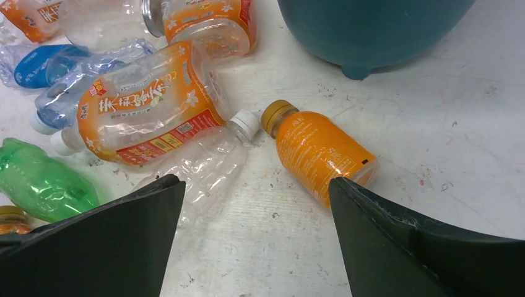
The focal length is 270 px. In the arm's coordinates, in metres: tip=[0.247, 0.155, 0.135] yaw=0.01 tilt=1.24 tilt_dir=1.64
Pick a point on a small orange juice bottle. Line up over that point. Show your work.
Small orange juice bottle: pixel (321, 154)
Spot straight below the gripper: (280, 212)
Error right in the picture ~ 0.041 m
Error up in the picture ~ 0.039 m
Picture right, in the arm's axes = (cos(yaw), sin(yaw)) = (cos(0.01), sin(0.01)) = (1.000, 0.010)
Picture up, in the arm's axes = (-sin(yaw), cos(yaw)) = (-0.010, 1.000)
Move = error right * picture right + error up * picture up = 0.041 * (1.000, 0.010) + 0.039 * (-0.010, 1.000) = (0.041, 0.039) m
Target = tip + move = (0.247, 0.155) + (0.041, 0.039) = (0.288, 0.194) m
Distance to move = sqrt(0.041**2 + 0.039**2) = 0.057 m
Lined up to begin with (within 0.02 m)? 0.057 >= 0.02, so no
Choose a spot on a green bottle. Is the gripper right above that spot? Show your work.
Green bottle: pixel (46, 189)
Spot straight below the gripper: (280, 212)
Error right in the picture ~ -0.241 m
Error up in the picture ~ 0.023 m
Picture right, in the arm's axes = (cos(yaw), sin(yaw)) = (cos(0.01), sin(0.01)) = (1.000, 0.010)
Picture up, in the arm's axes = (-sin(yaw), cos(yaw)) = (-0.010, 1.000)
Move = error right * picture right + error up * picture up = -0.241 * (1.000, 0.010) + 0.023 * (-0.010, 1.000) = (-0.241, 0.021) m
Target = tip + move = (0.247, 0.155) + (-0.241, 0.021) = (0.006, 0.176) m
Distance to move = sqrt((-0.241)**2 + 0.021**2) = 0.242 m
Lined up (within 0.02 m)? 0.242 >= 0.02, so no
